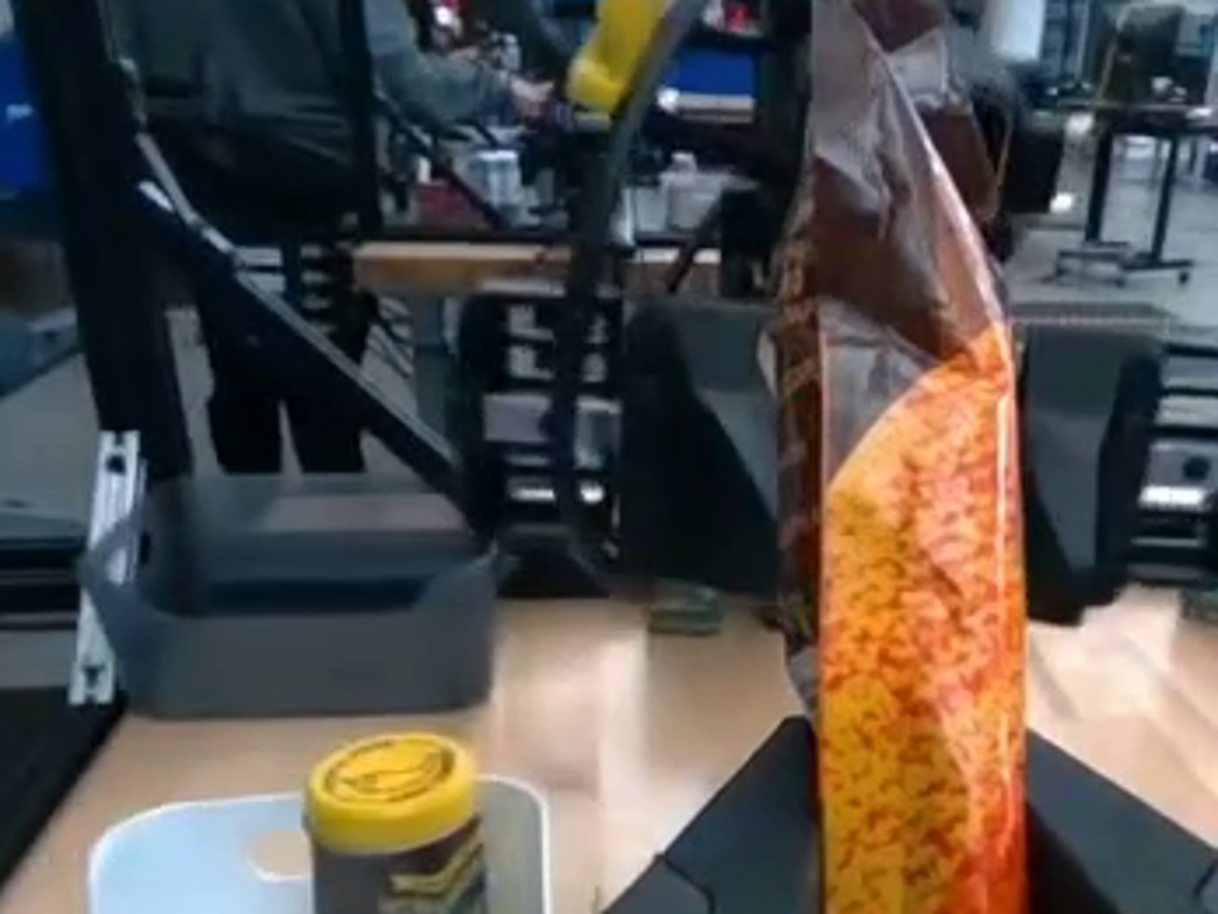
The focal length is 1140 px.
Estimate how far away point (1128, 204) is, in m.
4.648
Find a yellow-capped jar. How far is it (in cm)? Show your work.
Position in the image: (400, 870)
Opposite edges: (316, 882), (483, 864)
Span in the image = √((483 - 316)² + (882 - 864)²) = 168 px
Real span ≈ 4.8 cm
Depth = focal length · real span / span in the image = 1140 · 4.8 / 168 = 32.6 cm
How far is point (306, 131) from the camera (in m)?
2.060
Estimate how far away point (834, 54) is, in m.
0.103
